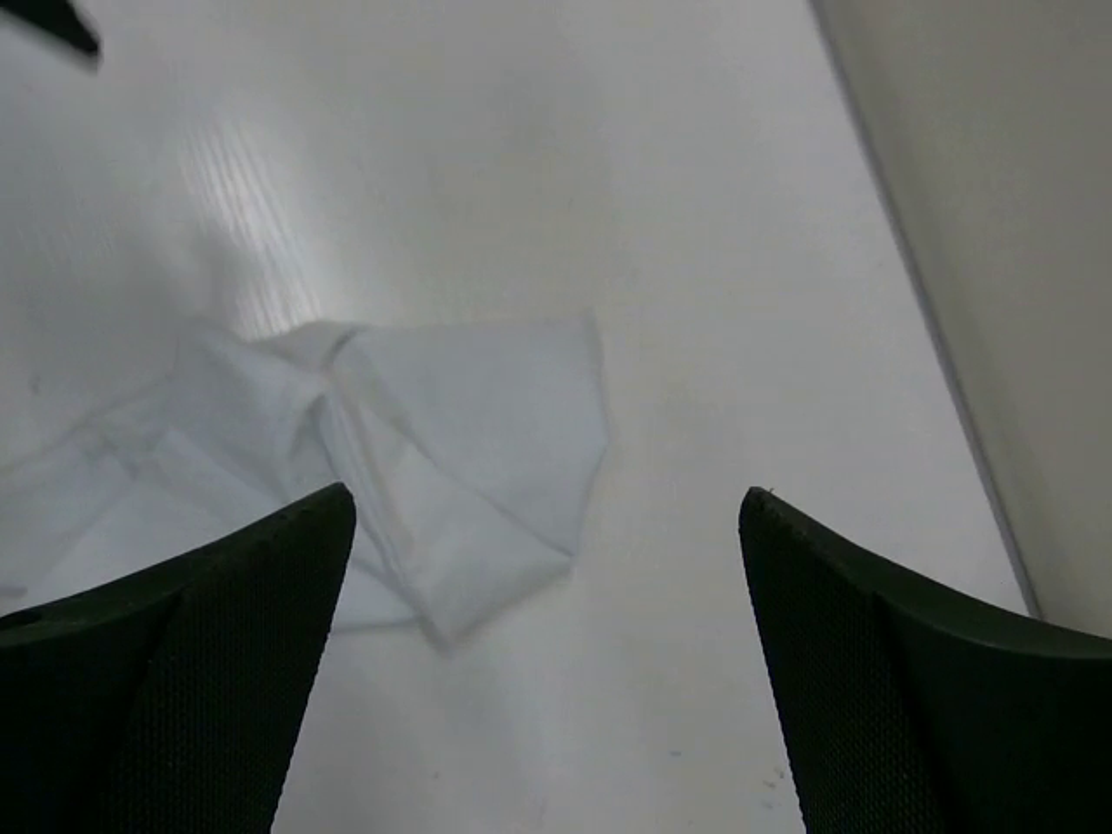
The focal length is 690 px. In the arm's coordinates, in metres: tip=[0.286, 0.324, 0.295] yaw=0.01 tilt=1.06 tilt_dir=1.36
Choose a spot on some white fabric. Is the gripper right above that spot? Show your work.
White fabric: at (461, 433)
Going straight down, the gripper lands at: (393, 508)
Offset right in the image: about 0.039 m
Offset up in the image: about 0.047 m
Image right, in the arm's axes = (cos(yaw), sin(yaw)) = (cos(0.01), sin(0.01)) = (1.000, 0.010)
Image up, in the arm's axes = (-sin(yaw), cos(yaw)) = (-0.010, 1.000)
Move = offset right * image right + offset up * image up = 0.039 * (1.000, 0.010) + 0.047 * (-0.010, 1.000) = (0.039, 0.047) m
Target = tip + move = (0.286, 0.324) + (0.039, 0.047) = (0.325, 0.371) m
Length of the move = sqrt(0.039^2 + 0.047^2) = 0.061 m
Lined up (within 0.02 m)? 0.061 >= 0.02, so no
